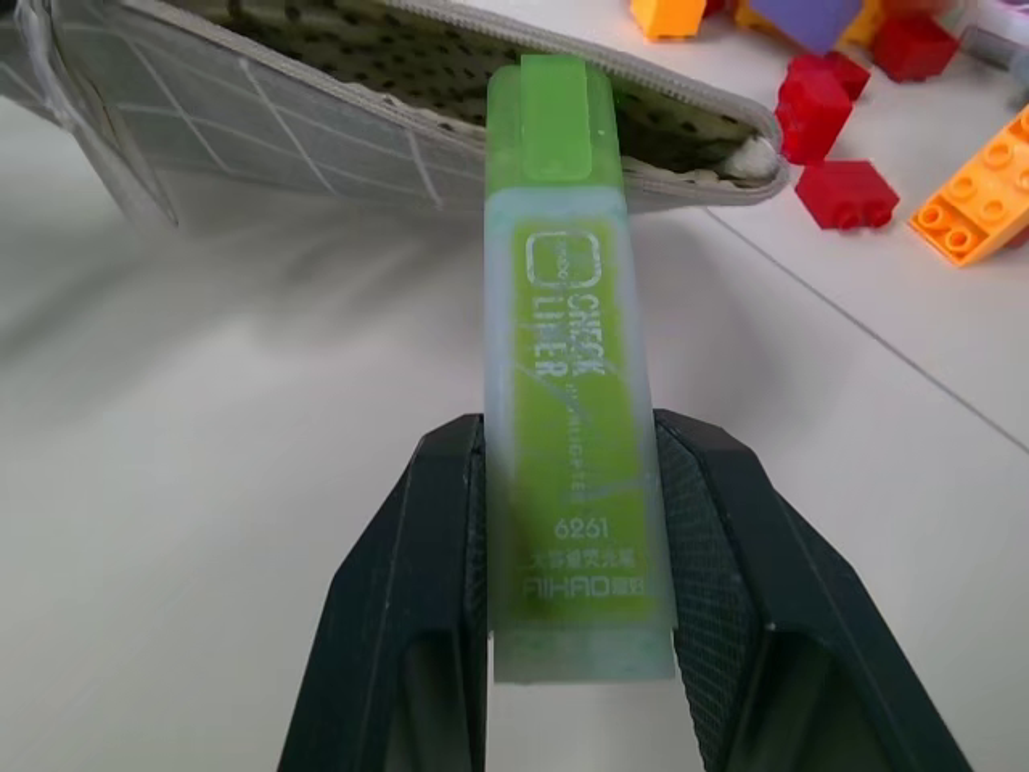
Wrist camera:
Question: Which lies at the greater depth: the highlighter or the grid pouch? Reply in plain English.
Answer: When the highlighter and the grid pouch are compared by camera distance, the farther is the grid pouch.

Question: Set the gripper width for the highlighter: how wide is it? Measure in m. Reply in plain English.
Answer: The true width of the highlighter is 0.023 metres.

